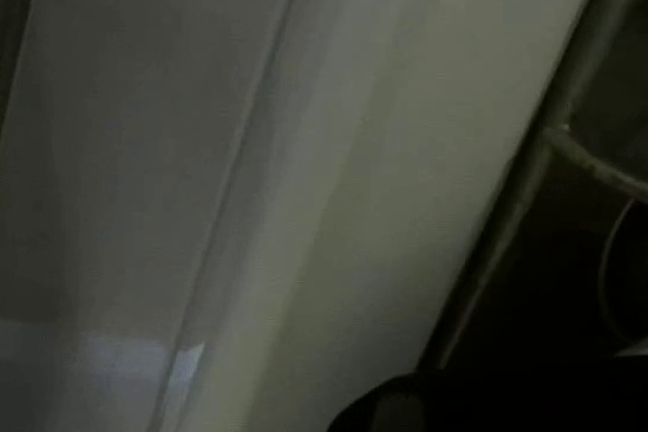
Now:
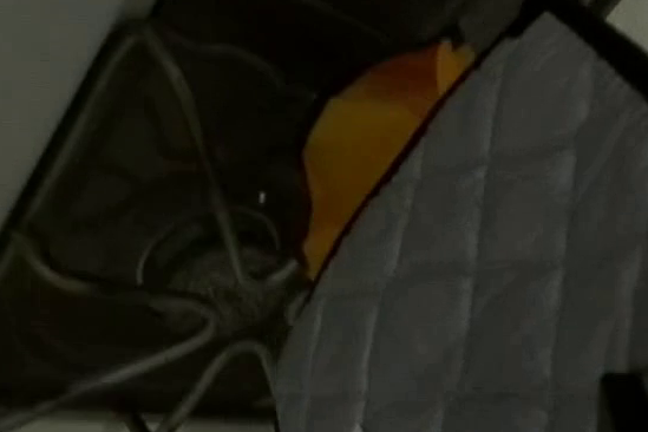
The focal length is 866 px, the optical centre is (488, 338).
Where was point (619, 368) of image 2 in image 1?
moved
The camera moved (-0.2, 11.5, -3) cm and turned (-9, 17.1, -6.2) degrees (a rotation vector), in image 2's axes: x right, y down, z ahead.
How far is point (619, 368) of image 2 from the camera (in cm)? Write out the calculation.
Same point in image 1: it moved, so can't triangulate
Depth by eye ~ 16.4 cm
